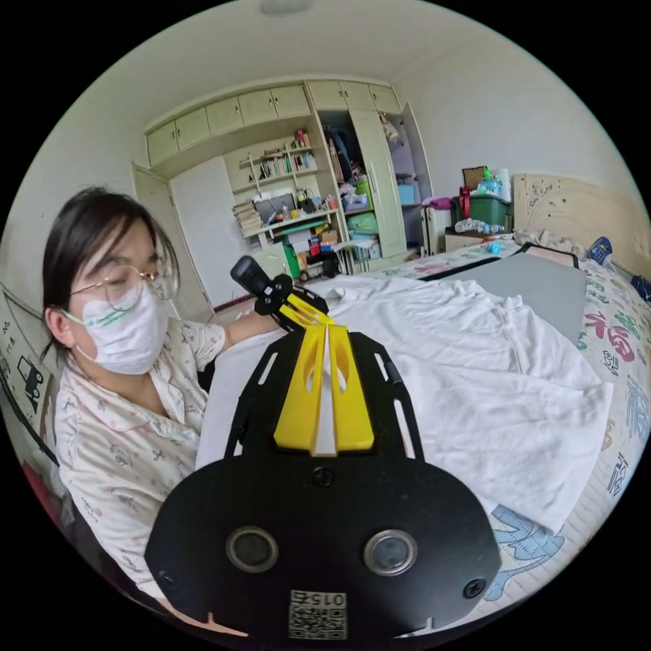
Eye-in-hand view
Question: How far is the point at <171, 230> from where the picture was taken, in meters?
Answer: ~2.17 m

Question: Quick one: depth of the point at <346, 222>, in meters?
Answer: ~2.61 m

Question: What is the distance between the camera and the point at <222, 295>, in meters?
Answer: ~3.18 m

Question: Is it more than 0.2 m from the camera to the point at <442, 318>?
Answer: Yes

Question: Estimate the distance that separates the point at <460, 366> and the point at <442, 318>. Answer in meters.
Answer: ~0.18 m

Question: How far away from the viewer does the point at <460, 366> sit, in meters?
Answer: ~0.28 m

